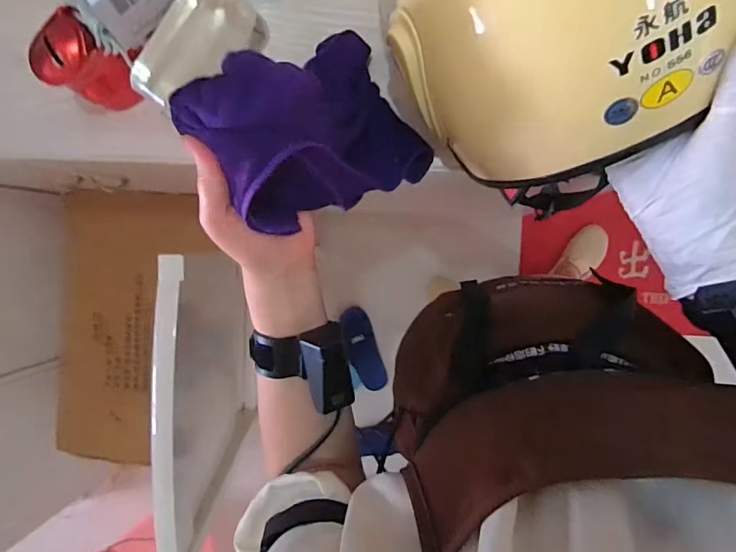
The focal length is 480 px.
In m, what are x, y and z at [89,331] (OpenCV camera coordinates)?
(-0.602, 0.119, 1.032)

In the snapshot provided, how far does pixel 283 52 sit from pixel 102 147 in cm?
24.6

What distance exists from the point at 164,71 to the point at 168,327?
0.252m

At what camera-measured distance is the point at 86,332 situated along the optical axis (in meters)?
1.030

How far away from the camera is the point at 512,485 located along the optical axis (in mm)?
229

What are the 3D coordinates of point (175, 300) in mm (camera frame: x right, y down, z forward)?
(-205, 26, 509)

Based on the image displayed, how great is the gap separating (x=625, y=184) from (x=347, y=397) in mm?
264

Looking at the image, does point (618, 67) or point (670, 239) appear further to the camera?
point (670, 239)

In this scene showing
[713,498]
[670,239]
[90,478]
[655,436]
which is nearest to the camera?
[713,498]

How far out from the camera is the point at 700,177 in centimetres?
30.2

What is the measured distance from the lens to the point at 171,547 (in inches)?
20.48

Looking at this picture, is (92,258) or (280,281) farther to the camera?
(92,258)

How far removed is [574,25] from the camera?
0.276 meters

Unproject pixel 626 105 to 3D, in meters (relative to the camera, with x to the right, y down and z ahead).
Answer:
(0.151, -0.099, 0.277)

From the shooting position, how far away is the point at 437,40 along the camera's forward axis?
312mm

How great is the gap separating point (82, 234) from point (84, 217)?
0.037 metres

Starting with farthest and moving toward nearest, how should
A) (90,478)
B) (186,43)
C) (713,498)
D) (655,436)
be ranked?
(90,478) → (186,43) → (655,436) → (713,498)

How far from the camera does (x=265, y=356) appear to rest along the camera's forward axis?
1.273 feet

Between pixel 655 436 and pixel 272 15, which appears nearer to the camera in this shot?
pixel 655 436

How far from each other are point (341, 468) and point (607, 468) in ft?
0.745

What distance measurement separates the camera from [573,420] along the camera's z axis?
0.889 ft

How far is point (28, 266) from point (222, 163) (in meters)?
1.097

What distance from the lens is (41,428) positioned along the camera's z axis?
3.778 ft
